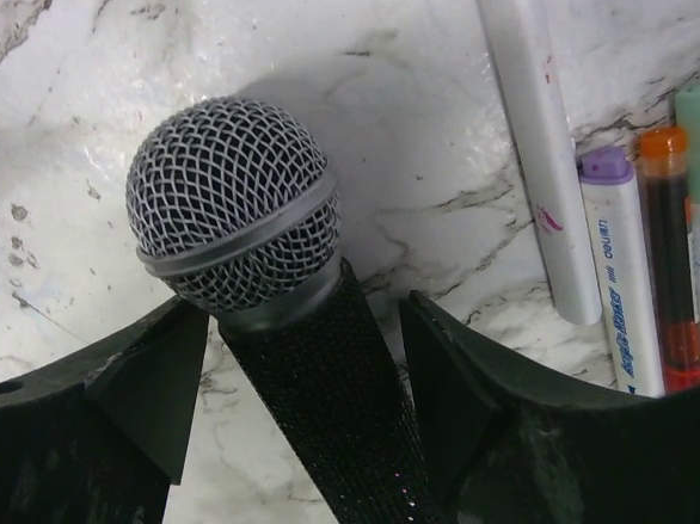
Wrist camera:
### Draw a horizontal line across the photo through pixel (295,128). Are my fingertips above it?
no

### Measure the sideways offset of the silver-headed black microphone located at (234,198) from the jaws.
12 millimeters left

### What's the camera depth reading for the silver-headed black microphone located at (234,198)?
approx. 94 millimeters

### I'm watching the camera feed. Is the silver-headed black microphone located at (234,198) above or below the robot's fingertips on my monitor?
above

